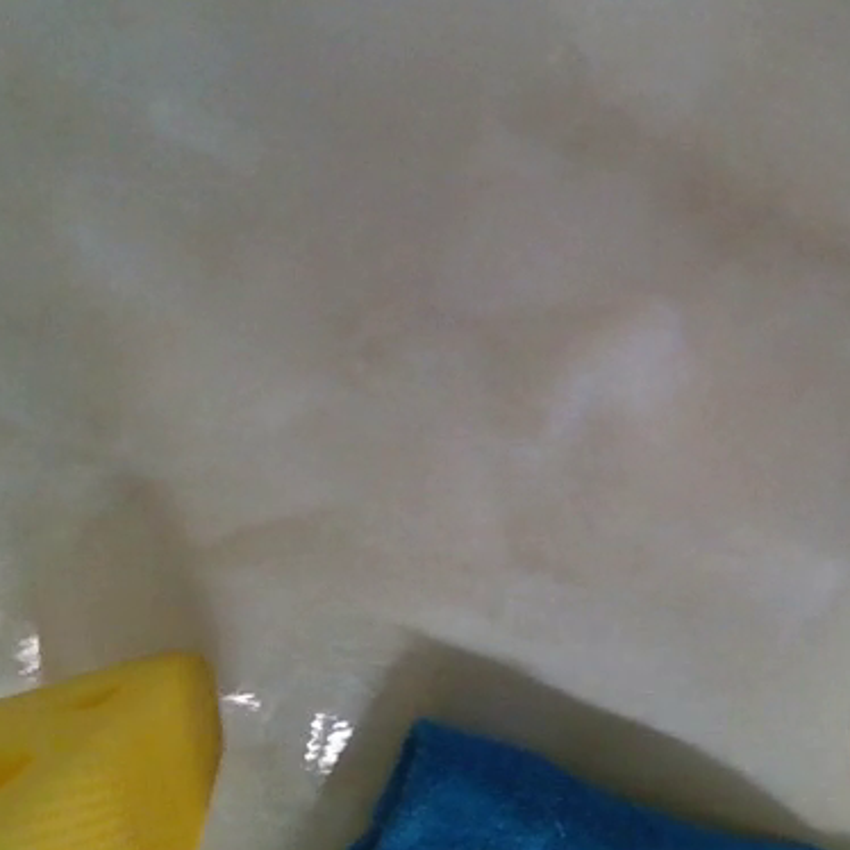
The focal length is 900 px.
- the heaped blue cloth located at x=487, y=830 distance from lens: 3.8 inches.
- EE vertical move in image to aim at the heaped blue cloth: Down.
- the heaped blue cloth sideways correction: 0.2 inches to the left.
